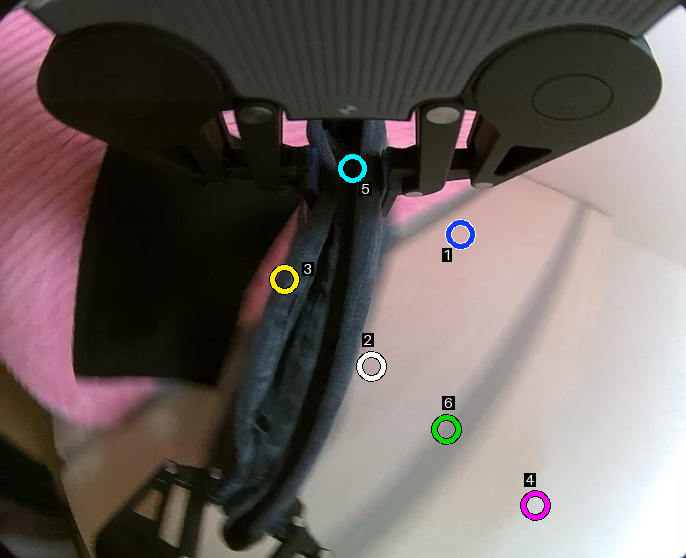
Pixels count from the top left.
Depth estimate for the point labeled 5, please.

about 11.7 cm

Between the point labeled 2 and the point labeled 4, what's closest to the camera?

the point labeled 4

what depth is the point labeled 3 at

about 11.7 cm

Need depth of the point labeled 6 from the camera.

about 34.8 cm

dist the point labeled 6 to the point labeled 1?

about 45.6 cm

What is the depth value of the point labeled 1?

about 67.7 cm

